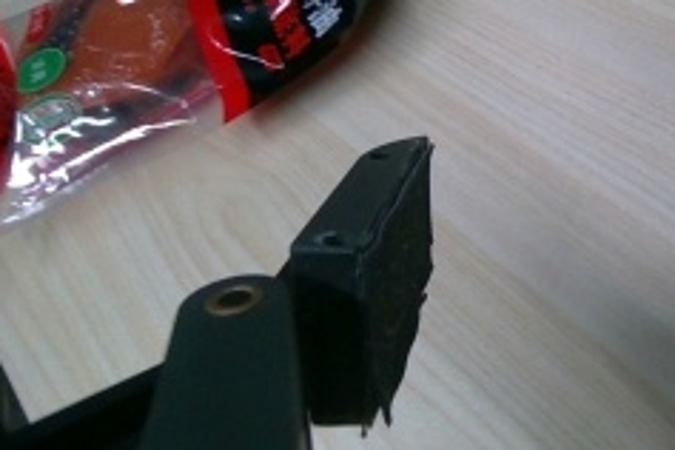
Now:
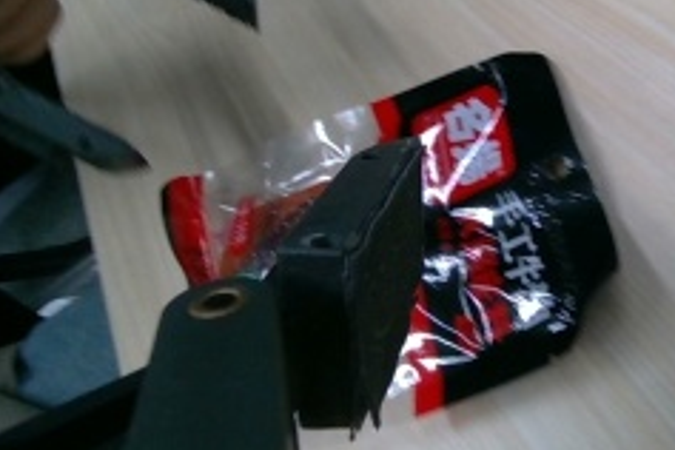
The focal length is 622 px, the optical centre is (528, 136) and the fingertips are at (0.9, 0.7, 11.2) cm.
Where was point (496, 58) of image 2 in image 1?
out of view
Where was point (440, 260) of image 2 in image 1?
[242, 12]
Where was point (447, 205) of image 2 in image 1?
out of view
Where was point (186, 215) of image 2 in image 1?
out of view
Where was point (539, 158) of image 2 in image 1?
out of view
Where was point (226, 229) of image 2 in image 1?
[23, 34]
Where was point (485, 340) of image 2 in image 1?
[285, 57]
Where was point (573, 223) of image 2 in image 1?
out of view
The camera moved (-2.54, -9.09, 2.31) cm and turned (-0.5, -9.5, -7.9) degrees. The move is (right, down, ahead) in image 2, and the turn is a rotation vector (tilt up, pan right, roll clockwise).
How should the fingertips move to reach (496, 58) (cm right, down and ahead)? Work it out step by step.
In image 1: out of view, so can't triangulate
Depth ≈ 23.2 cm
Right of the camera = (x − centre x) × depth ÷ focal length = (496 − 528) × 23.2 ÷ 622 = -1.2 cm
Down from the camera = (y − centre y) × depth ÷ focal length = (58 − 136) × 23.2 ÷ 622 = -2.9 cm
Offset = (right, down, depth) − fingertips = (-1.2, -2.9, 23.2) − (0.9, 0.7, 11.2) = (-2.1, -3.6, 12.0) cm
Between the fingers? no
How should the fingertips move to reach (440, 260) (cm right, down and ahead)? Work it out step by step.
In image 1: (242, 12)
Lens distortion: small
Without the rotation = (242, 12) rotated by (0.5, 9.5, 7.9) degrees = (377, -16)
Shift in y = -16 − 260 = -276 px
Pixels from centre = -16 − 136 = -152 px
Depth = (focal length × move down − pixels from centre × move ahead) ÷ shift = (622 × (-9.09) − (-152) × 2.31) ÷ (-276) = (-5653.98 − (-351.12)) ÷ (-276) = -5302.86 ÷ (-276) = 19.2 cm
Right of the camera = (x − centre x) × depth ÷ focal length = (440 − 528) × 19.2 ÷ 622 = -2.7 cm
Down from the camera = (y − centre y) × depth ÷ focal length = (260 − 136) × 19.2 ÷ 622 = 3.8 cm
Offset = (right, down, depth) − fingertips = (-2.7, 3.8, 19.2) − (0.9, 0.7, 11.2) = (-3.6, 3.1, 8.0) cm
Between the fingers? no
